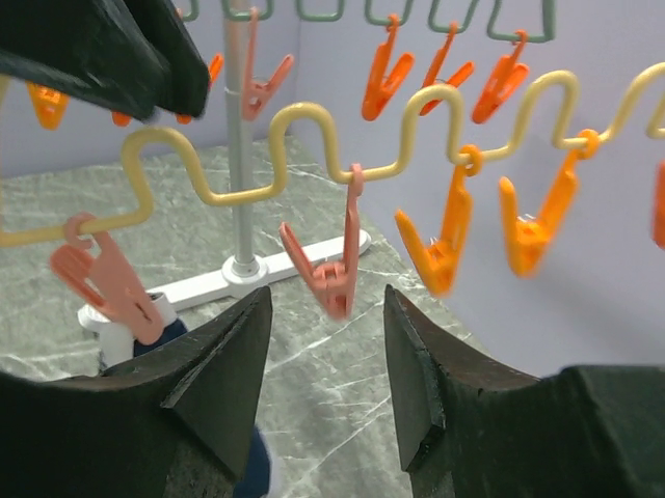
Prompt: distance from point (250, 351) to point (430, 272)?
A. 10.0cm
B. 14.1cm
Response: A

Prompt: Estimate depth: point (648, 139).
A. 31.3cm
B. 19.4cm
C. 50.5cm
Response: A

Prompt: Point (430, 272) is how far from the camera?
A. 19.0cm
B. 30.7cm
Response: A

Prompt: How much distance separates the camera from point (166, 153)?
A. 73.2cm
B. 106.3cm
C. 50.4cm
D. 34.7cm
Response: A

